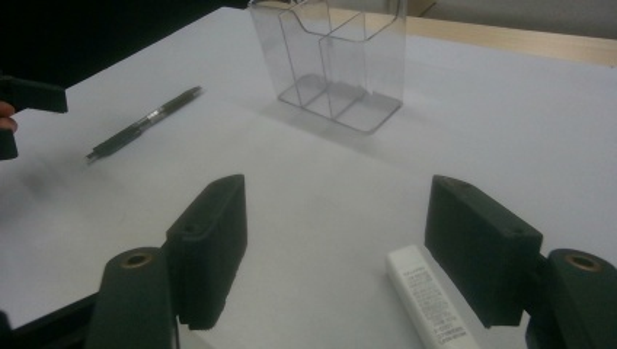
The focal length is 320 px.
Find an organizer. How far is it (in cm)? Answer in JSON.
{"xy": [335, 66], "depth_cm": 25.3}
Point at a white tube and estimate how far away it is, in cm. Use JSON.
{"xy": [428, 298], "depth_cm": 15.8}
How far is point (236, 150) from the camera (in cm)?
30.2
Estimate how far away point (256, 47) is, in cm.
45.6
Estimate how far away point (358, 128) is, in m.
0.287
